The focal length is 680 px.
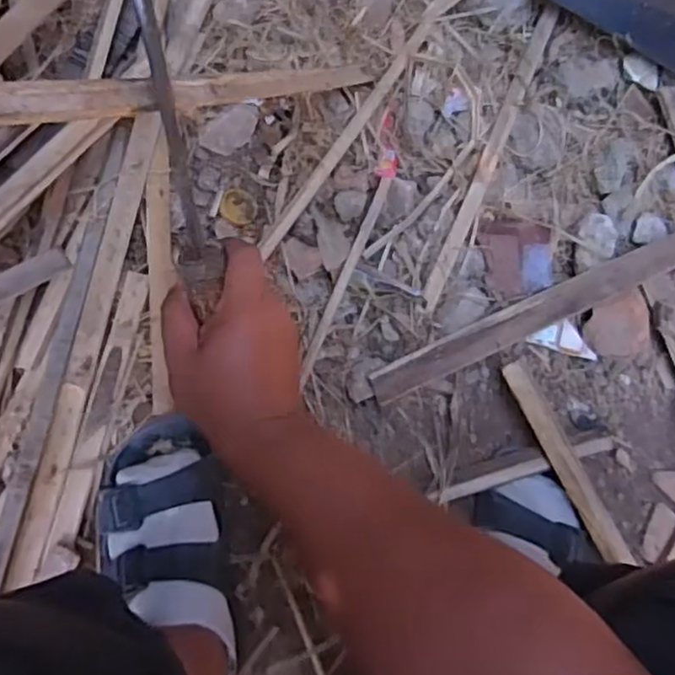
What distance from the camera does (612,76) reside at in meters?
0.68

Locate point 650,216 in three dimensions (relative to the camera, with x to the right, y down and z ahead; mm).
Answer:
(326, -128, 690)

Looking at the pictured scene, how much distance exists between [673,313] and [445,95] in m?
0.32

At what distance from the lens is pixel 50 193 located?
2.051 ft

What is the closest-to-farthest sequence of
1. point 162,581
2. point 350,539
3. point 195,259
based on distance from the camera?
point 350,539 → point 195,259 → point 162,581

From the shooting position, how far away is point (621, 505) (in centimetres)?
71.7

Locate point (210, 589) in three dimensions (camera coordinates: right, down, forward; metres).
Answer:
(-0.113, 0.219, 0.645)

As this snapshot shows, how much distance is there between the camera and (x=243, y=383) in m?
0.42

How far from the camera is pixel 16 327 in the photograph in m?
0.64

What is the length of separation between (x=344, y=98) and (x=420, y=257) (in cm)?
18.2

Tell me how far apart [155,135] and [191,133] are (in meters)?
0.05

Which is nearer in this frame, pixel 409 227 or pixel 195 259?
pixel 195 259

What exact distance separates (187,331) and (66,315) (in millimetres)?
274

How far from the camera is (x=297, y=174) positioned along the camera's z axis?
676 millimetres

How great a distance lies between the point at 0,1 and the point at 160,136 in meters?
0.20

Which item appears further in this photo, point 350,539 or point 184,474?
point 184,474

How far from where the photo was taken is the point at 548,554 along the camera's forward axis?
652 millimetres

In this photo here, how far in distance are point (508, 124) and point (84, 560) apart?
599mm

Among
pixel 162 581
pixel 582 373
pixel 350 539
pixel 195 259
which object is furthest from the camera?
pixel 582 373

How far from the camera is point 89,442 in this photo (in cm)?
66.2

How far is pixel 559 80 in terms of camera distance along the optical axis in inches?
26.62

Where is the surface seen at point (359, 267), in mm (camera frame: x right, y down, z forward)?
(22, -72, 670)
